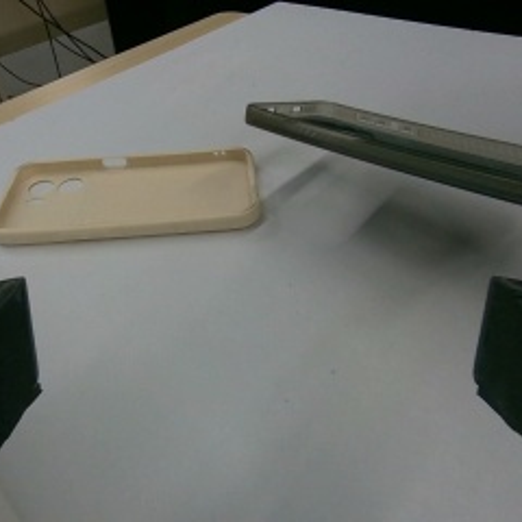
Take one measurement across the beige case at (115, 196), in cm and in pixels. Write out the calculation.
Physical span ≈ 16.7 cm
Opposite edges: (1, 205), (255, 187)
Span in the image = √((255 − 1)² + (205 − 187)²) = 255 px
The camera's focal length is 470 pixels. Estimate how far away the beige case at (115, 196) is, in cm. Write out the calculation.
Depth = focal length × physical span ÷ span in the image = 470 × 16.7 ÷ 255 = 30.8 cm
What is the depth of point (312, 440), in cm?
18.5
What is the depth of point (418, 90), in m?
0.40
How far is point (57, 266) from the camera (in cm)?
27.0
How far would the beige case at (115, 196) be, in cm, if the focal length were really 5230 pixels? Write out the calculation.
Depth = focal length × physical span ÷ span in the image = 5230 × 16.7 ÷ 255 = 342.5 cm
